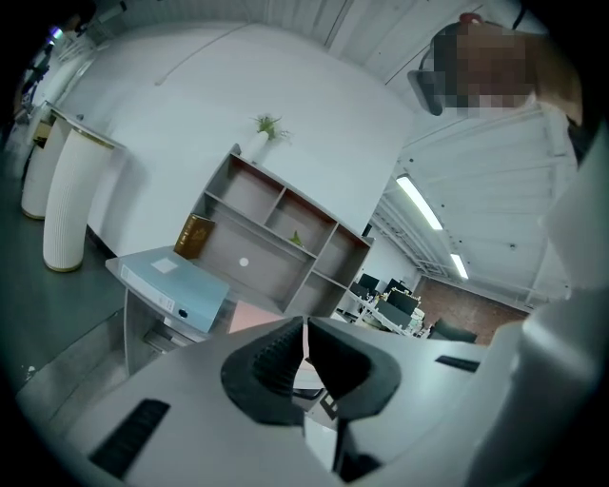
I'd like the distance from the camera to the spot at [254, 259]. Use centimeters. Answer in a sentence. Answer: The range from the camera to the spot at [254, 259] is 75.0 centimeters.
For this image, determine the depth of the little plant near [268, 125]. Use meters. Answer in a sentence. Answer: The z-distance from the camera to the little plant near [268, 125] is 0.598 meters.
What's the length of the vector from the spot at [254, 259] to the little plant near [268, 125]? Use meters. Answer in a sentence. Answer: The 3D distance between the spot at [254, 259] and the little plant near [268, 125] comes to 0.717 meters.
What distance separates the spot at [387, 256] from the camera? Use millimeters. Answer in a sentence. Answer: From the viewpoint of this photo, the spot at [387, 256] is 3954 millimeters away.
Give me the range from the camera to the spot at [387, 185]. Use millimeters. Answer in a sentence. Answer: The range from the camera to the spot at [387, 185] is 2192 millimeters.
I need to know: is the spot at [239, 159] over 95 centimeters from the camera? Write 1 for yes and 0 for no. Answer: 0
